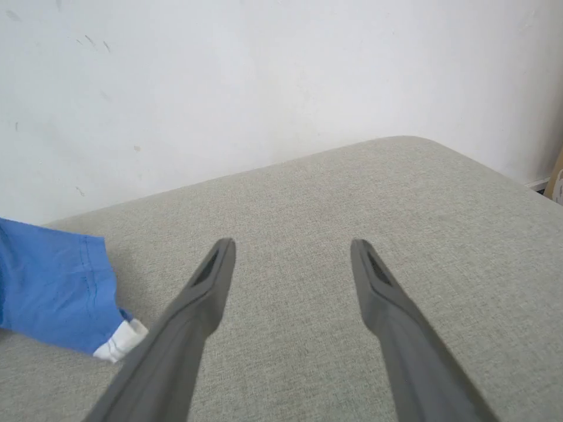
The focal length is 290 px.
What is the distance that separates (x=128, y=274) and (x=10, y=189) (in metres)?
0.403

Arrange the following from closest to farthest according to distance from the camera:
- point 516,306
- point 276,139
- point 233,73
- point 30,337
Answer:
point 516,306 → point 30,337 → point 233,73 → point 276,139

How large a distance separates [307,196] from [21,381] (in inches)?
11.13

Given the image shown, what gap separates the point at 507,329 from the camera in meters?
0.172

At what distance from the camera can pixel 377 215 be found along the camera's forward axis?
28.5 centimetres

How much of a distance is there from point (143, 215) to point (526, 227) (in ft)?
1.339

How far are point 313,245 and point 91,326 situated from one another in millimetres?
174

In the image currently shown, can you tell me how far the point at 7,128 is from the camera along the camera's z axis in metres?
0.442

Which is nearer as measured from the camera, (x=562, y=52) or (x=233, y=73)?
(x=233, y=73)

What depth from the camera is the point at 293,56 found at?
0.465 meters

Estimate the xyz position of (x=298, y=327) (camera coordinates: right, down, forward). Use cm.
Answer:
(1.2, 8.0, 19.7)

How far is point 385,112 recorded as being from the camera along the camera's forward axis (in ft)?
1.796

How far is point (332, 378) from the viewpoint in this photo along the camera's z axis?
0.549 ft

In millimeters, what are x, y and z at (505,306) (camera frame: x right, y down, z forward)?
(150, 64, 184)

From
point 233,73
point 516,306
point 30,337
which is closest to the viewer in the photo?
point 516,306

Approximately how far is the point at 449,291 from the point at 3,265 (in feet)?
1.124

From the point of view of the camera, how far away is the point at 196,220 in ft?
1.074

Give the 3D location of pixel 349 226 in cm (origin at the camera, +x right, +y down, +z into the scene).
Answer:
(6.4, 1.5, 27.6)

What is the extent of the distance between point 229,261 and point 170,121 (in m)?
0.451

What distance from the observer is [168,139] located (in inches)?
19.66

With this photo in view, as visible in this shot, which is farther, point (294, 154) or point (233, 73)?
point (294, 154)

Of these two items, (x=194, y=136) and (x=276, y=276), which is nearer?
(x=276, y=276)

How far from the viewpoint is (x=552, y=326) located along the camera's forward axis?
0.551 ft
